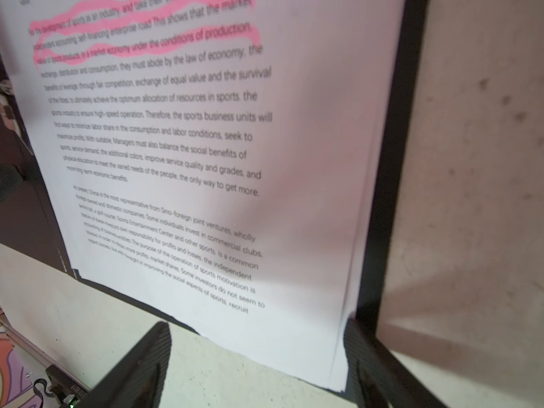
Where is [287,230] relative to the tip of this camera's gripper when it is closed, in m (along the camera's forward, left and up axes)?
(0.002, -0.015, 0.040)

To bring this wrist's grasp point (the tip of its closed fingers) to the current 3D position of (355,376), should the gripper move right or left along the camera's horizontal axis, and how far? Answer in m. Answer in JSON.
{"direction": "right", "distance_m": 0.040}

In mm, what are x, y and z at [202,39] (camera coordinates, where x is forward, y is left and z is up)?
(82, 26, 56)

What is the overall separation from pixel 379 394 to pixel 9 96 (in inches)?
10.29

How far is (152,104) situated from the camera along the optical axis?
0.100 metres

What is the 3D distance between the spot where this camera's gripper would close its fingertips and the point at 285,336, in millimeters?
30

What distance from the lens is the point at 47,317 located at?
28.3 cm

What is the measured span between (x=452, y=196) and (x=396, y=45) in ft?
0.141

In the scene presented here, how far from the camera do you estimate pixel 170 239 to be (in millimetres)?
127

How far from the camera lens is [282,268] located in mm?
103

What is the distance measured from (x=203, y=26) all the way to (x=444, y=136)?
0.085 meters

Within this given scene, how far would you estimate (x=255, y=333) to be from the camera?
125mm

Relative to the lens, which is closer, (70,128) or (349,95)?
(349,95)

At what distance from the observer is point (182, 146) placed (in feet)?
0.331

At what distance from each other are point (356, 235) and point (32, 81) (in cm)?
20.0

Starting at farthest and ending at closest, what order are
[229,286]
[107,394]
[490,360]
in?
[229,286], [490,360], [107,394]

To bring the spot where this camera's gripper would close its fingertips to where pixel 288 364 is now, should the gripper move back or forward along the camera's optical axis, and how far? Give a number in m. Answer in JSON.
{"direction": "forward", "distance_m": 0.028}

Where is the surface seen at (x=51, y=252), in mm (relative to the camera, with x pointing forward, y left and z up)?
(204, 213, -44)

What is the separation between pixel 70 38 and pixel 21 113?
0.084 meters

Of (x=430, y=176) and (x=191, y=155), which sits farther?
(x=191, y=155)

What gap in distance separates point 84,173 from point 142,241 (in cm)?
5.6

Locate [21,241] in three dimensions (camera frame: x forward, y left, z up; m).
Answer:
(0.231, 0.278, -0.039)

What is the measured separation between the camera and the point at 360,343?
0.274 ft

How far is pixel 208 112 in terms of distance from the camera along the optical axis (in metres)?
0.091

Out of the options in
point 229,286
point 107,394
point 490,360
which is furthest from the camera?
point 229,286

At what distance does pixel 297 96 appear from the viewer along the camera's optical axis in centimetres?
7.7
